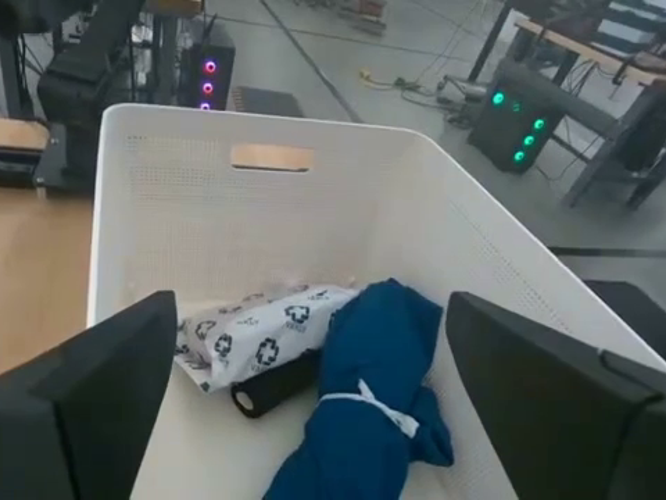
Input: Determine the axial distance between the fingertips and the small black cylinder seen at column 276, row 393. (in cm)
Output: 23 centimeters more.
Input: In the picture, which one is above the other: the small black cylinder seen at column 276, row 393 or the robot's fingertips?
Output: In the picture, the robot's fingertips are above the small black cylinder seen at column 276, row 393.
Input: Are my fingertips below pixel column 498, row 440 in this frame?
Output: No.
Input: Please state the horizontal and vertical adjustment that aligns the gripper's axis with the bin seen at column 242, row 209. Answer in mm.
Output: The gripper should go 36 millimeters to the left and 56 millimeters down.
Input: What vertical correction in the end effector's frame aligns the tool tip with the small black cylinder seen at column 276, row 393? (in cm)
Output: You'd move 20 centimeters down.
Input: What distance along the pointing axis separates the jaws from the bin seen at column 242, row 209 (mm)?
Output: 314 millimeters along the approach axis.
